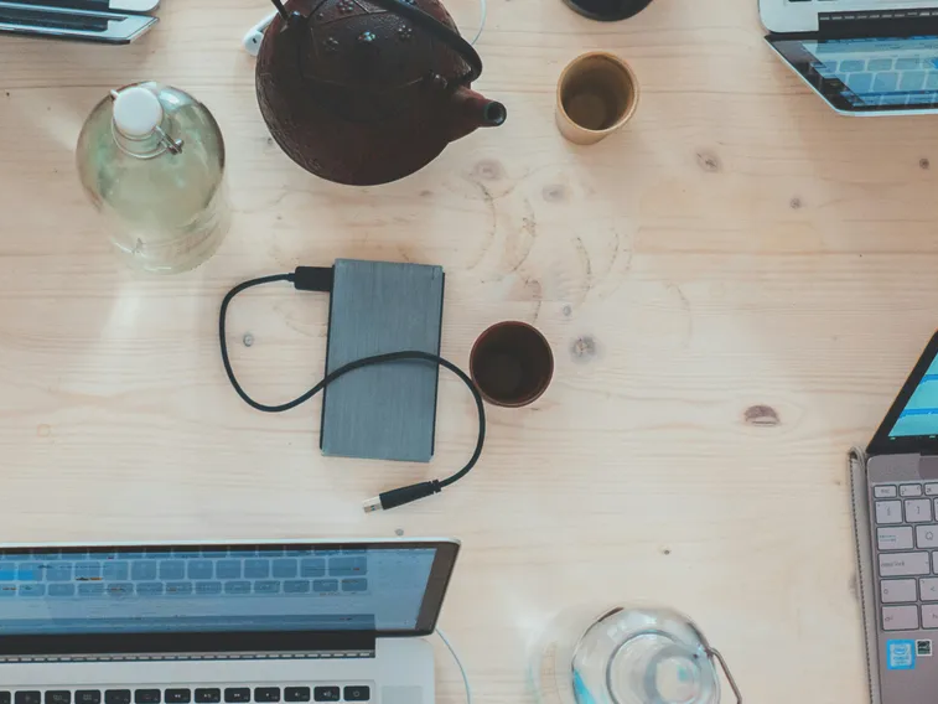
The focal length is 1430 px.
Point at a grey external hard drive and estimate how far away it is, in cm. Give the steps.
Pixel: (393, 383)
Edge pixels: (377, 457), (388, 263)
Apparent size = √((388 - 377)² + (457 - 263)²) = 194 px
Physical size ≈ 13.0 cm
Depth = focal length × physical size / apparent size = 1430 × 13.0 / 194 = 95.8 cm
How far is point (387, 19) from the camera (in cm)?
77.7
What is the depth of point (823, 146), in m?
0.99
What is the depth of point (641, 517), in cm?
95.7
